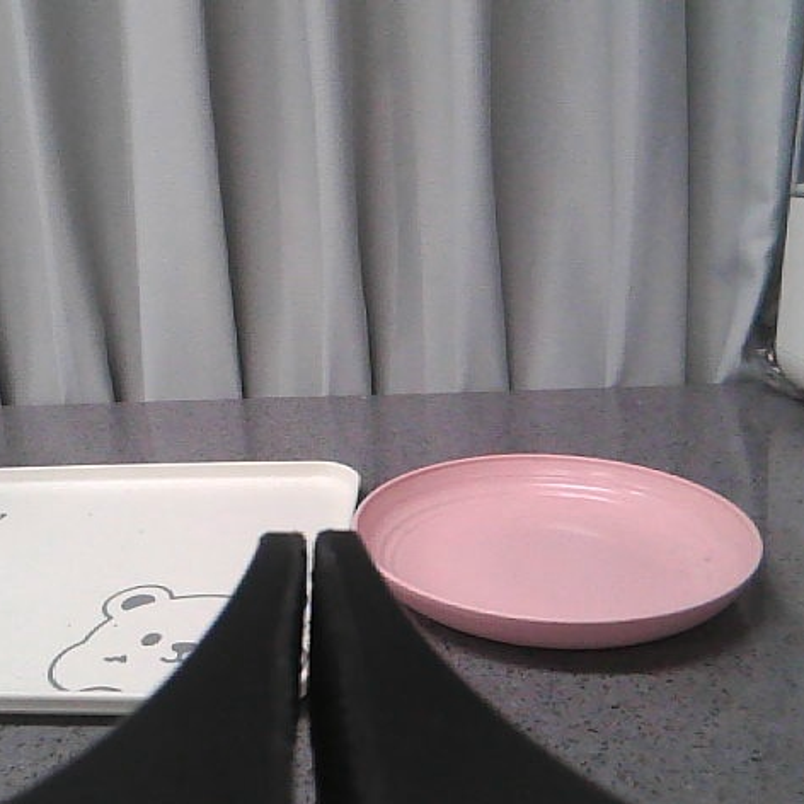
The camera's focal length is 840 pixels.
how far to the bear drawing near (x=150, y=629) from the fingertips -> My estimate: 31.2 cm.
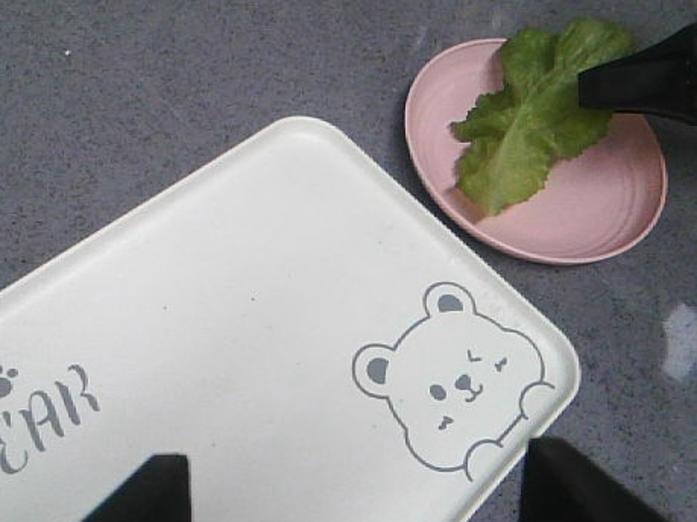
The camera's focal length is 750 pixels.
how far to the tray near (x=280, y=323) from the fingertips -> My estimate: 33.8 cm.
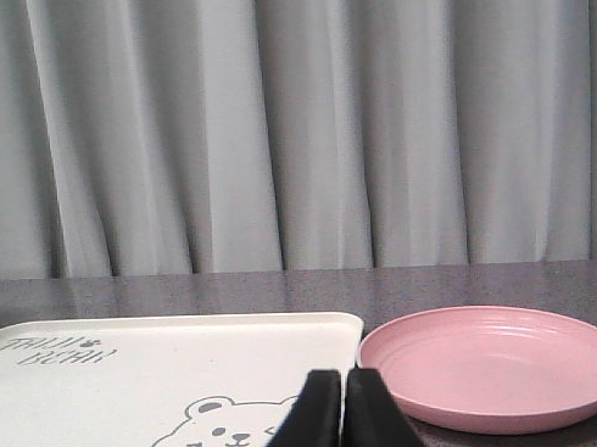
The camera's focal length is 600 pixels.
how far to the tray near (x=178, y=397) from the fingertips -> My estimate: 38.3 cm.
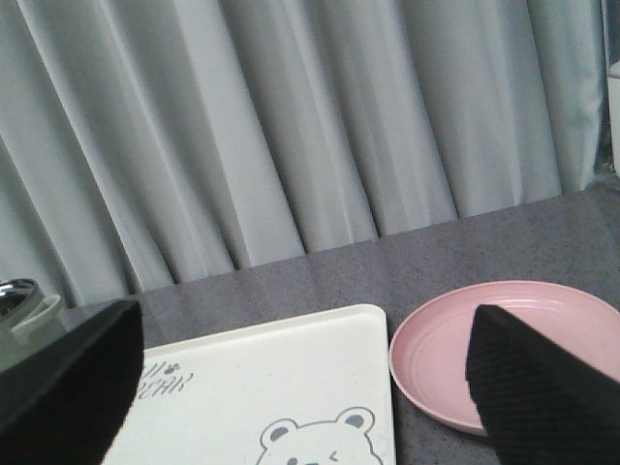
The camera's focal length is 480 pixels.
how far to the bear drawing near (x=339, y=441) from the fingertips -> My estimate: 32.6 cm.
